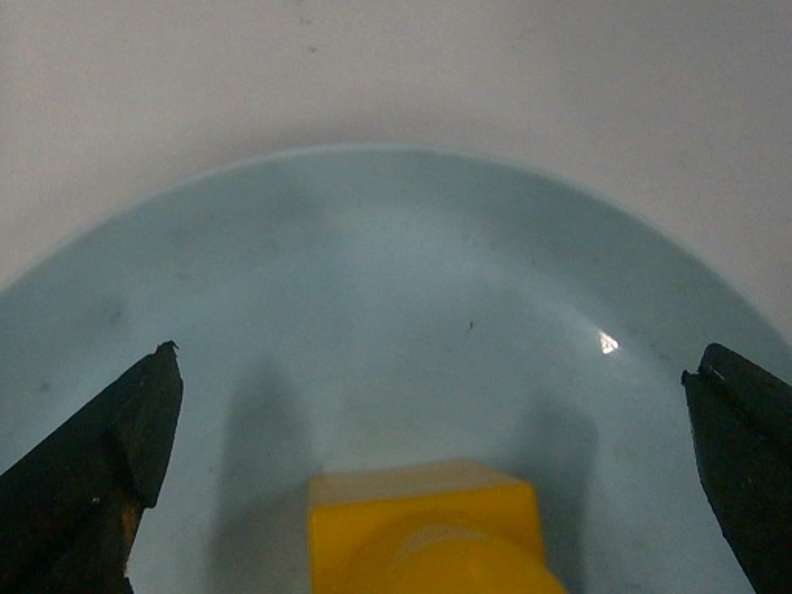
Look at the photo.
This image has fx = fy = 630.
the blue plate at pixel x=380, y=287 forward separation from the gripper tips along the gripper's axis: 3 centimetres
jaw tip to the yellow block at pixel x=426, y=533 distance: 3 centimetres
